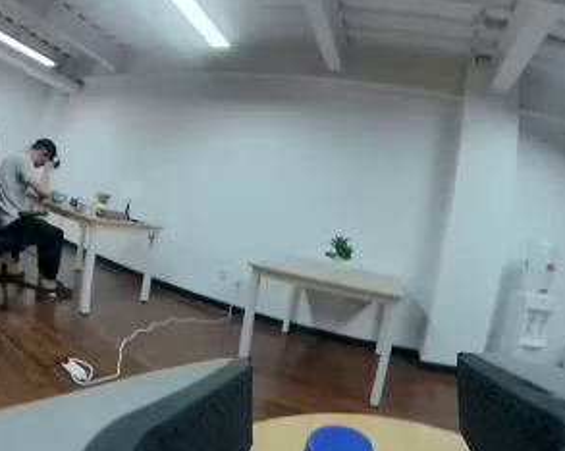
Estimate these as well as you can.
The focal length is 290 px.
| viewer distance to point x=288, y=139 (feet) | 9.4 |
| viewer distance to point x=255, y=0 (feet) | 7.4 |
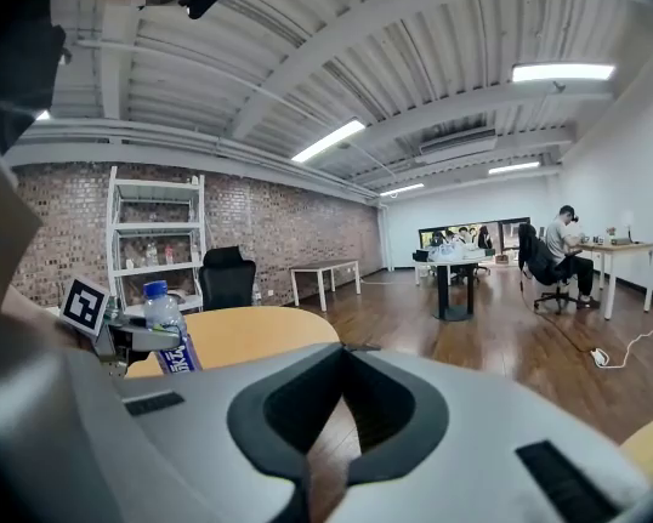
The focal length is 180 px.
| viewer distance to point x=444, y=316 (feet) | 6.3 |
| viewer distance to point x=346, y=153 (feet) | 10.1 |
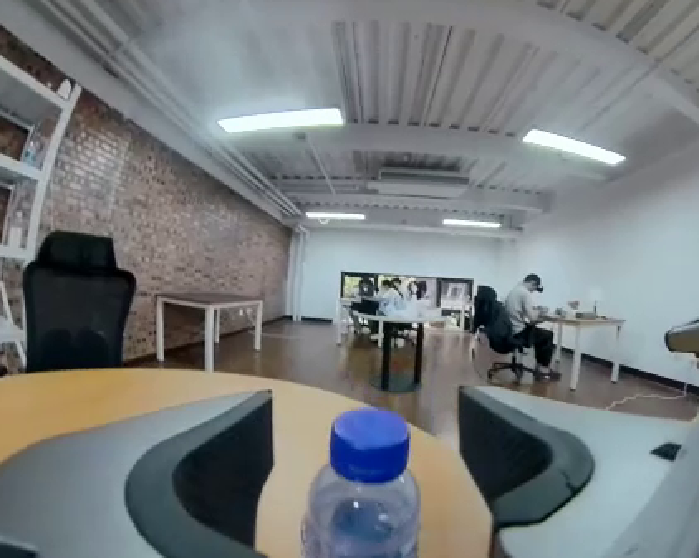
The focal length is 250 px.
| viewer distance to point x=537, y=211 (feet) | 12.5 |
| viewer distance to point x=390, y=341 (feet) | 7.6 |
